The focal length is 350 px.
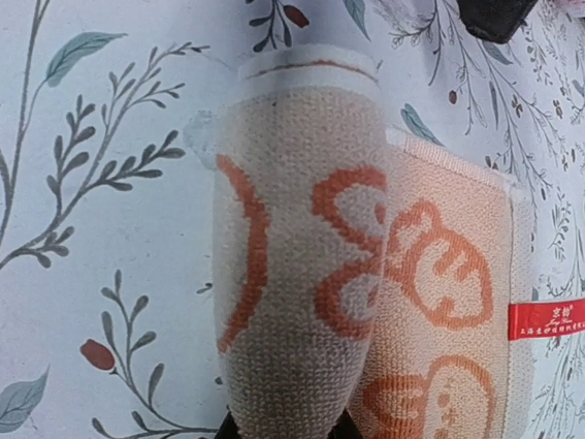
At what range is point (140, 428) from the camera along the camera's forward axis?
8.5 cm

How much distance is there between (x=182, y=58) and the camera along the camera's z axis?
10.0 cm

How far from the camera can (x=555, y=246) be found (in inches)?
7.46

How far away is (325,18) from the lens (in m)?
0.124

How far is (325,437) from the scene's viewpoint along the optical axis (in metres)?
0.064

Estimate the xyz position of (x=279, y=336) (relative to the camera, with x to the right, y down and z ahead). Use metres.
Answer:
(-0.003, 0.023, 0.066)

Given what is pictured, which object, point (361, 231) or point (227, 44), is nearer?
point (361, 231)

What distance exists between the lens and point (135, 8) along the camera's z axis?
0.094 metres

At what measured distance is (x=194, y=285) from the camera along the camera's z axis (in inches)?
3.81

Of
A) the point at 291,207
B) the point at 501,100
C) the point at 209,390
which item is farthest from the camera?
the point at 501,100

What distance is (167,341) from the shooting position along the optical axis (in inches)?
3.62

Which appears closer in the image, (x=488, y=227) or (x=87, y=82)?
(x=87, y=82)

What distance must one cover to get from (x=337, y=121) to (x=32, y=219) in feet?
0.276

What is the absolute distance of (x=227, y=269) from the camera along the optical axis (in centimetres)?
7.3

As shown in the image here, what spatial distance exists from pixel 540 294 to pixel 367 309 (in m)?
0.175

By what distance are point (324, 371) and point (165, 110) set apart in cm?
8.3

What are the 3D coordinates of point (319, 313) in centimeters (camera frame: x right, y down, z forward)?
(0.5, 1.8, 6.7)

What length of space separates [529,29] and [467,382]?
0.269 meters

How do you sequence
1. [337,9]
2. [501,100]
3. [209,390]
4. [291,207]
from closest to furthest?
[291,207], [209,390], [337,9], [501,100]

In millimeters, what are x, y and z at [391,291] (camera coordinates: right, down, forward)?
(31, 22, 105)

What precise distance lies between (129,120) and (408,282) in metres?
0.099

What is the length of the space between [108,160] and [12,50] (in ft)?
0.171
